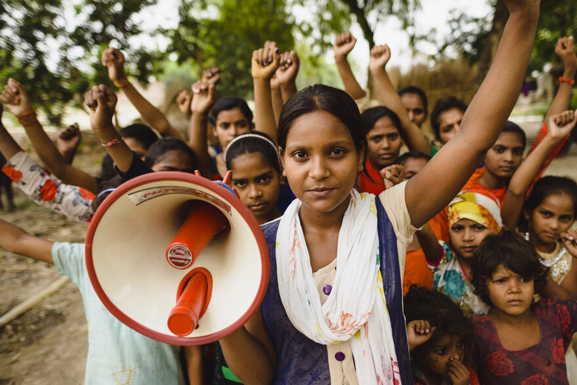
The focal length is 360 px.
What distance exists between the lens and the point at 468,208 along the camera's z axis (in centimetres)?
209

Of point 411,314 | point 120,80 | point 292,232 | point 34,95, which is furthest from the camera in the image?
point 34,95

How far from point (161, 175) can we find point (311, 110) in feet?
1.70

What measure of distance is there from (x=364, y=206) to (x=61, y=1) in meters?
5.47

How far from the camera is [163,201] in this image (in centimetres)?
101

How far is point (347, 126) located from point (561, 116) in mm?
1692

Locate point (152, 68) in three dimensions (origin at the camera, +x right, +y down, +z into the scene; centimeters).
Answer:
(-228, -210, 612)

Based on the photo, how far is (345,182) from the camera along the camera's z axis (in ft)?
3.56

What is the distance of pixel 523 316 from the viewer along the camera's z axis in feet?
5.63

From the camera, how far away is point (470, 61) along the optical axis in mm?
7989

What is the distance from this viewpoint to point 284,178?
6.94ft

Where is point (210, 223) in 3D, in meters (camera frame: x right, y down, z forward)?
(-0.23, 0.09, 1.08)

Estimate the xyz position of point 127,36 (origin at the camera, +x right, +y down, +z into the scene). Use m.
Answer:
(-2.47, -2.41, 5.59)

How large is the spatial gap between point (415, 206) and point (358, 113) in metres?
0.36

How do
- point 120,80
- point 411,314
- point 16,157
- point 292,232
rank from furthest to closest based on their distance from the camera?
point 120,80, point 16,157, point 411,314, point 292,232

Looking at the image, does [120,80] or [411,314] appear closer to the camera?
[411,314]

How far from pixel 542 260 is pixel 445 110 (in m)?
1.42

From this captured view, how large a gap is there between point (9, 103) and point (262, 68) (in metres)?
1.44

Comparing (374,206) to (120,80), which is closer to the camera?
(374,206)

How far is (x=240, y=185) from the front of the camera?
1985 millimetres

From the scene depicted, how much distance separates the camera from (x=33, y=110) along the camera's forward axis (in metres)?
2.13

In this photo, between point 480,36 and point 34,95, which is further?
point 480,36

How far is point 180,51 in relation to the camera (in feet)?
21.6
